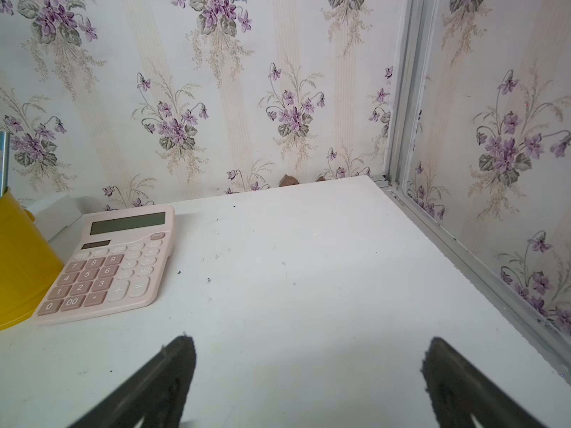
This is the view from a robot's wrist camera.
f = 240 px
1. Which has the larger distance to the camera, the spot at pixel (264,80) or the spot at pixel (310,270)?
The spot at pixel (264,80).
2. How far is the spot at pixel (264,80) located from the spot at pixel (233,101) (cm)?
6.9 centimetres.
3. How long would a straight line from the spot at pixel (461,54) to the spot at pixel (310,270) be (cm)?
37.8 centimetres.
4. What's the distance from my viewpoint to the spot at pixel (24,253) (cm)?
27.5 centimetres.
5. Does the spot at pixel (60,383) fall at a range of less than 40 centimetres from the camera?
Yes.
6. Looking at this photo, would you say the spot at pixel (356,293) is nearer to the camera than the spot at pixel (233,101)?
Yes.
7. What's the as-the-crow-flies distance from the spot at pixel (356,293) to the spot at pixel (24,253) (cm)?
35.5 centimetres.
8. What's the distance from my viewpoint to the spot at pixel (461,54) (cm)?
34.3 centimetres.
